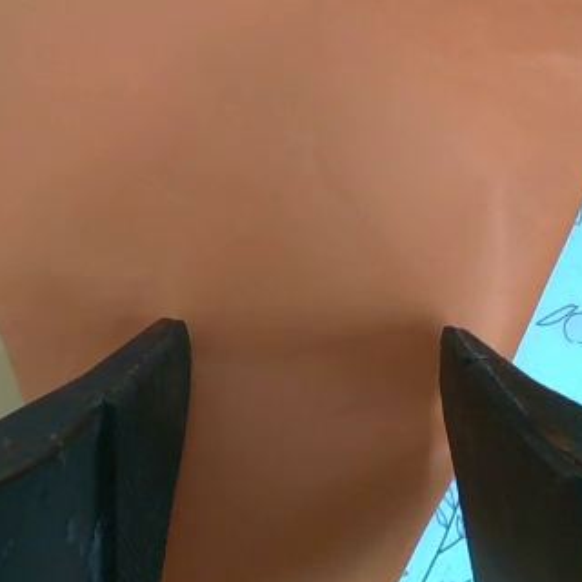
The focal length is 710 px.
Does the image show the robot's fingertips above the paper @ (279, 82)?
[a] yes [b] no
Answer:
[b] no
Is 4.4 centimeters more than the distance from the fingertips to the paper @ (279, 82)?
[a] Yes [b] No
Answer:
[b] No
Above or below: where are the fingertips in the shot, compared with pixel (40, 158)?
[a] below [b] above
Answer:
[a] below
